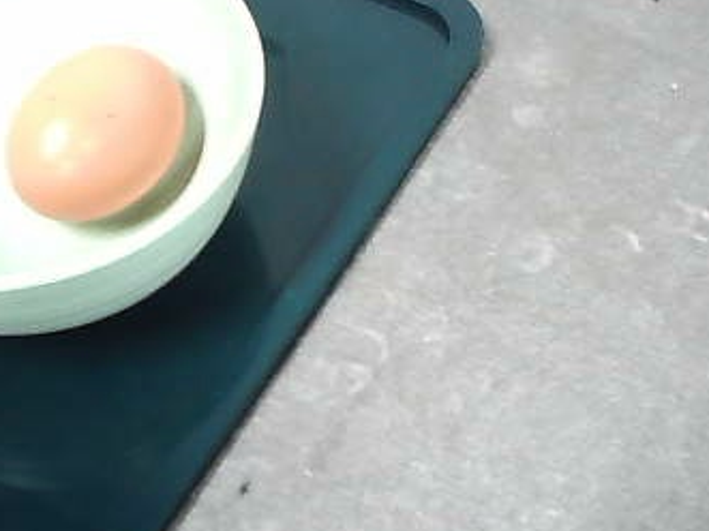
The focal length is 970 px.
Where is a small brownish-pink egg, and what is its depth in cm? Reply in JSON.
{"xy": [97, 133], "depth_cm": 26.3}
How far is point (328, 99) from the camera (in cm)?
32.1
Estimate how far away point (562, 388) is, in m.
0.28
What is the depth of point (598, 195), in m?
0.31
